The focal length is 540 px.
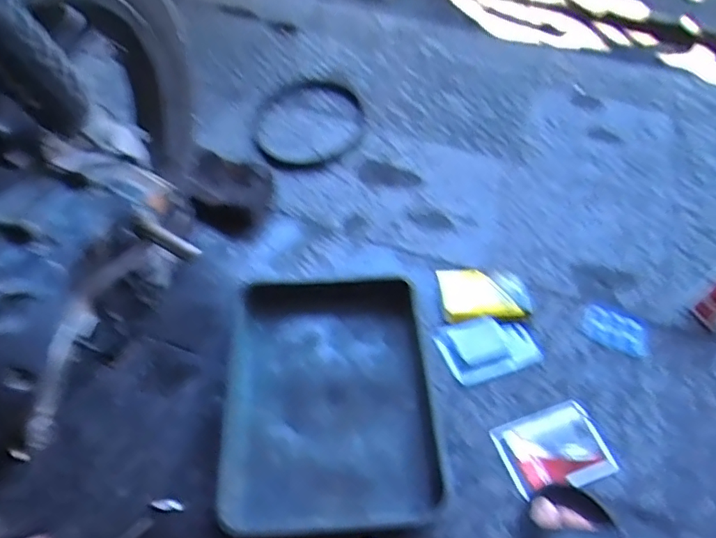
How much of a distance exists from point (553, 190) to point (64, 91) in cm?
81.4

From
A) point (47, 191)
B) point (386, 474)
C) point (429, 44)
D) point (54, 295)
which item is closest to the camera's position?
point (54, 295)

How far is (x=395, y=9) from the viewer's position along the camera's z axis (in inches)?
55.80

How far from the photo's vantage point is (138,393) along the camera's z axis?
2.401 feet

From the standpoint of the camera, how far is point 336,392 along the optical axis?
2.409 feet

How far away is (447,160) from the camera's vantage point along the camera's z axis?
3.383 feet

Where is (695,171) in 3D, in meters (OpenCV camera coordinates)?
(0.639, -0.185, 1.018)

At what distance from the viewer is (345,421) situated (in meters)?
0.71

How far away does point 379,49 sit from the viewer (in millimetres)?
1276

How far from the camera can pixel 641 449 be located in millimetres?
702

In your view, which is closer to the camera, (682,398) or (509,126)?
(682,398)

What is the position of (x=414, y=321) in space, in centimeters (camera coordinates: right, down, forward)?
(8.3, 7.7, 78.5)

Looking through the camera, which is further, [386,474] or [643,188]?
[643,188]

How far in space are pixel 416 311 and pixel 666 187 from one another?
565 mm

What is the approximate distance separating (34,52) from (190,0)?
3.822 feet

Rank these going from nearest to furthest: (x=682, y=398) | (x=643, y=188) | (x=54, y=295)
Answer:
1. (x=54, y=295)
2. (x=682, y=398)
3. (x=643, y=188)

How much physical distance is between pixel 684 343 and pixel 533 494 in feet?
1.12

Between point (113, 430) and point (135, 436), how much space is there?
1.35 inches

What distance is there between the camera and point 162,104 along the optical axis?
746 millimetres

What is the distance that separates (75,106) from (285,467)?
46.3 cm

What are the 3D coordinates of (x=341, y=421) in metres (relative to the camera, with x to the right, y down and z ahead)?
(-0.022, 0.202, 0.711)

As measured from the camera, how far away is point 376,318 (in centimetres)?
79.4

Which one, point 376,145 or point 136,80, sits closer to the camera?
point 136,80
